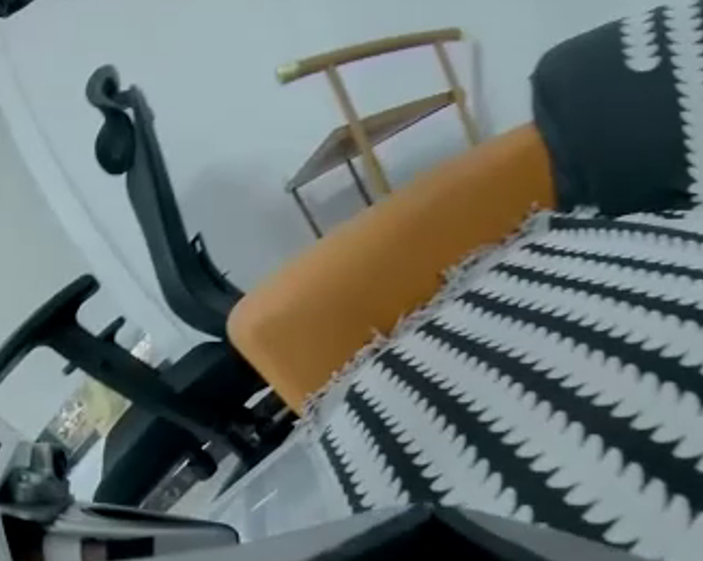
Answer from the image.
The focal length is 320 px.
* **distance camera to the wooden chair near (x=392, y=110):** 0.55m
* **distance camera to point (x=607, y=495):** 0.12m
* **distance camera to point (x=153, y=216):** 0.59m
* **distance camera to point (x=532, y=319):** 0.29m
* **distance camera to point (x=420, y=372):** 0.32m
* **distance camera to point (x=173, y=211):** 0.60m
